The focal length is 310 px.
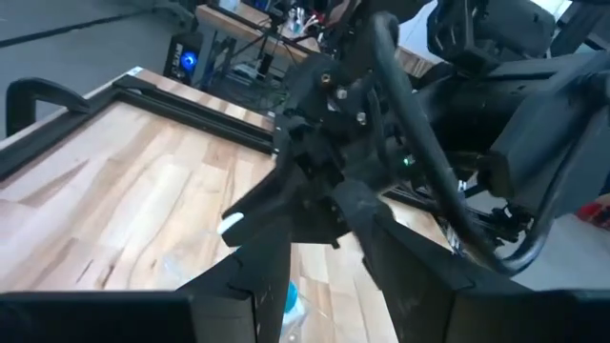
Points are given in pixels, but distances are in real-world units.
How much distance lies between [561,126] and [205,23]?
1816mm

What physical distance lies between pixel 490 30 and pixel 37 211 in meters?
0.447

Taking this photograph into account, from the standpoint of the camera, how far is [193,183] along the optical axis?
474 mm

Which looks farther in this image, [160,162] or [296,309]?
[160,162]

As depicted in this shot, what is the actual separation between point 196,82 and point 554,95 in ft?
6.831

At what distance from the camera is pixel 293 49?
69.18 inches

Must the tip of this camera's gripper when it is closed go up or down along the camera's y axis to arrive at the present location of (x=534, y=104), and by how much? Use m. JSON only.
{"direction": "up", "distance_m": 0.051}

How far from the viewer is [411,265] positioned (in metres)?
0.075

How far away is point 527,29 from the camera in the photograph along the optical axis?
196 mm

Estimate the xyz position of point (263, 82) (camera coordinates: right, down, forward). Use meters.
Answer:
(-0.424, -0.899, 3.017)

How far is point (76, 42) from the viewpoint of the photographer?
254.4cm

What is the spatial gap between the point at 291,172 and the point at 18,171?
1.170 feet

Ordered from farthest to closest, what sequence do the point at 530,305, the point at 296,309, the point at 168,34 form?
1. the point at 168,34
2. the point at 296,309
3. the point at 530,305

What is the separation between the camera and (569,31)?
1.793ft

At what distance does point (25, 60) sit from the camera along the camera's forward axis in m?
2.042

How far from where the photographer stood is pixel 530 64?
0.167m

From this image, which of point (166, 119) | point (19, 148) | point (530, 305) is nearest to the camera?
point (530, 305)

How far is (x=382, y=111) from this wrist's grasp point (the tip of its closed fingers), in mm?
110

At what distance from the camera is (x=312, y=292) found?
0.400 metres

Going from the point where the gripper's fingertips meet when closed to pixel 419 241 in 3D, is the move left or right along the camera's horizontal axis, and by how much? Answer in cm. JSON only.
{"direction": "right", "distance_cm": 2.0}

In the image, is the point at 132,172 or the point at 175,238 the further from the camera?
the point at 132,172

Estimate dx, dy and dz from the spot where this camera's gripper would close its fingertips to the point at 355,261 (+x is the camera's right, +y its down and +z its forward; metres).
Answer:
(0.067, 0.119, 0.380)

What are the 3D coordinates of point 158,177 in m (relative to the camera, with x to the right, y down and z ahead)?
(-0.218, 0.005, 0.452)

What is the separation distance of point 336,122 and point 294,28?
213.4cm

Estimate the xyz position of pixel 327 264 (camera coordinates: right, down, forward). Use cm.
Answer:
(3.0, 13.3, 45.6)

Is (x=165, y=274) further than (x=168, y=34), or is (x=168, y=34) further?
(x=168, y=34)
